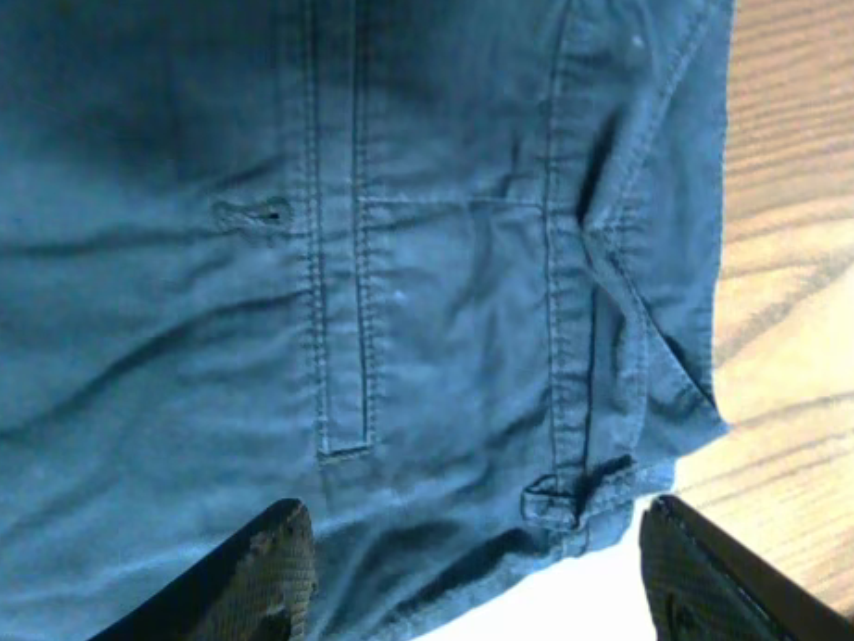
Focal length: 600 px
Prompt: How big is the sideways gap from the hand to the dark garment at pixel (x=302, y=219), and which way? Tell me briefly.
Response: I'd say 5.2 cm to the left.

Prompt: How far up or down in the gripper frame must the TCP shift to be aligned with the dark garment at pixel (x=302, y=219)? Tell me briefly.
Response: 1.9 cm up relative to the gripper axis.

Prompt: From the fingertips, how far forward (along the gripper axis) is the dark garment at pixel (x=302, y=219)? Tell me briefly.
Response: It's 10.3 cm.

